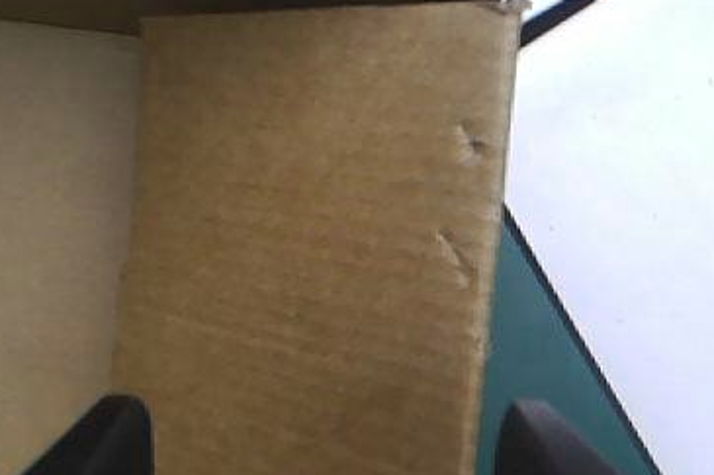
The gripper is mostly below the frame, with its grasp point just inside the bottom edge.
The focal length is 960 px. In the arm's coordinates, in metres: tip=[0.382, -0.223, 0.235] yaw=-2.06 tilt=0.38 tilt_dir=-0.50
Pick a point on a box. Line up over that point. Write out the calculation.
Box: pixel (38, 151)
Going straight down, the gripper lands at: (312, 332)
Offset right in the image ≈ -0.080 m
Offset up in the image ≈ 0.051 m
Image right, in the arm's axes = (cos(yaw), sin(yaw)) = (cos(-2.06), sin(-2.06)) = (-0.470, -0.883)
Image up, in the arm's axes = (-sin(yaw), cos(yaw)) = (0.883, -0.470)
Move = offset right × image right + offset up × image up = -0.080 × (-0.470, -0.883) + 0.051 × (0.883, -0.470) = (0.083, 0.047) m
Target = tip + move = (0.382, -0.223) + (0.083, 0.047) = (0.465, -0.176) m
Length of the move = √(0.083² + 0.047²) = 0.095 m
Lined up to begin with (within 0.02 m)? 0.095 ≥ 0.02, so no
